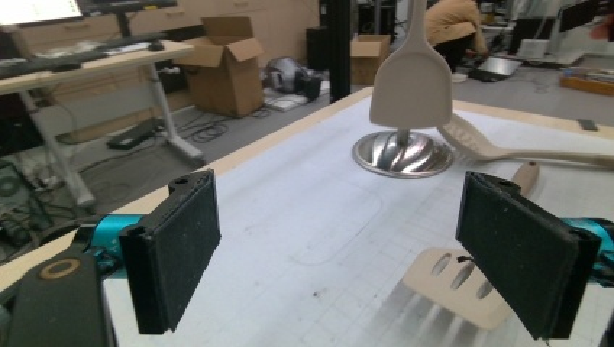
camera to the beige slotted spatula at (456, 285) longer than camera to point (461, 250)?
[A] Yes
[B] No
B
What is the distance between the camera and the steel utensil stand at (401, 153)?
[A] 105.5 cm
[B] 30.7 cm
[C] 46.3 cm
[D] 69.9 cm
C
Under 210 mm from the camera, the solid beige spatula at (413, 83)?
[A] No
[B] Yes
A
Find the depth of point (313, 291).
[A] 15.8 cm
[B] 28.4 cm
B
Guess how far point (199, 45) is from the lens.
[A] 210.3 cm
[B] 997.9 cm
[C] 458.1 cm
A
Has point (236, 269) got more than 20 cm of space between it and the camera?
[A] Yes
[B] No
A
